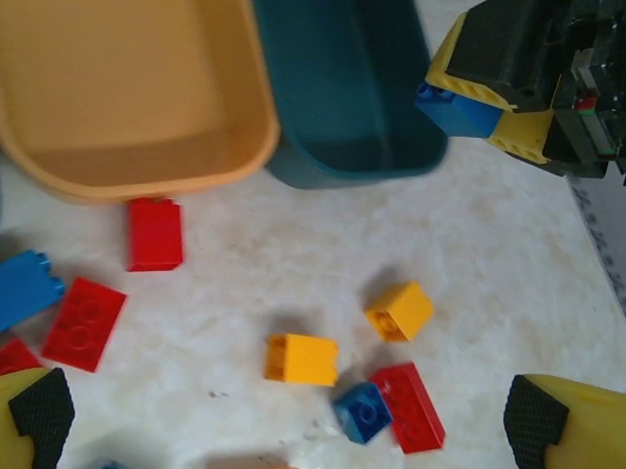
> Starting at the camera, which would the arm touch after the shorter straight move, the yellow brick located at (403, 309) or the blue brick located at (15, 289)?
the blue brick
> If the blue brick located at (15, 289) tows the yellow brick located at (403, 309) behind it, which way is the pair heading in the image, right or left?
left
> Coming at the yellow brick located at (403, 309) from the side opposite the blue brick located at (15, 289): is that the right or left in the camera image?
right
